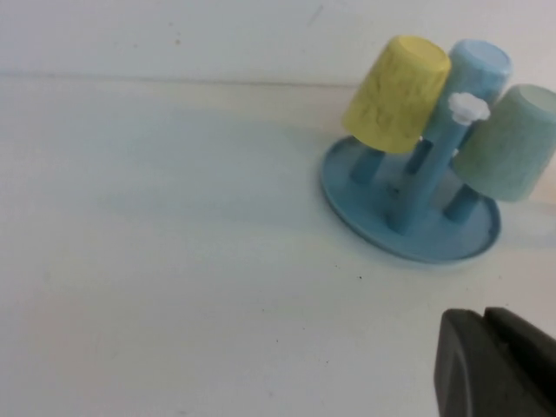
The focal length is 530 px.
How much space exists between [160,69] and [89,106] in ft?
0.308

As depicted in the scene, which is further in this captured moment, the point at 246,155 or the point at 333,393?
the point at 246,155

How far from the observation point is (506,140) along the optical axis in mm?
429

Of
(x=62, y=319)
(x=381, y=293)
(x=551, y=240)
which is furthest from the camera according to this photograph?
(x=551, y=240)

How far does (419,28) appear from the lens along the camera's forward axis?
0.631m

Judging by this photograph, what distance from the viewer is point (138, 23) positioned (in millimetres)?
517

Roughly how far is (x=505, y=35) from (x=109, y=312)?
596mm

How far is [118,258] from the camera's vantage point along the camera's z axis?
16.15 inches

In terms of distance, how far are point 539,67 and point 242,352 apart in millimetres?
622

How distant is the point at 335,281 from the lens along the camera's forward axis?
0.453m

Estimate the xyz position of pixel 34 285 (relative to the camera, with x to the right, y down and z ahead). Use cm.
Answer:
(-17.0, 4.6, 37.7)

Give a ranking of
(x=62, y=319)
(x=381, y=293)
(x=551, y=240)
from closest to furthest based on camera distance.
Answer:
(x=62, y=319), (x=381, y=293), (x=551, y=240)

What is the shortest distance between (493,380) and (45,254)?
1.223 feet

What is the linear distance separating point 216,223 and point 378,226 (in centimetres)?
15.4

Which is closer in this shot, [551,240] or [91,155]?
[91,155]

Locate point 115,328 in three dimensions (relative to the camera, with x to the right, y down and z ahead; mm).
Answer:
(-112, 77, 373)

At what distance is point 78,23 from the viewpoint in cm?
49.8

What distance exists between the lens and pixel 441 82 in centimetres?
42.9

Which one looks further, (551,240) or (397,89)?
(551,240)

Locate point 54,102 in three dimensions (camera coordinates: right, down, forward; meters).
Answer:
(-0.206, -0.110, 0.498)

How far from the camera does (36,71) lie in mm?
518

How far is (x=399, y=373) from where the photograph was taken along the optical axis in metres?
0.409

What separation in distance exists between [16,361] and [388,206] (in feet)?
1.138
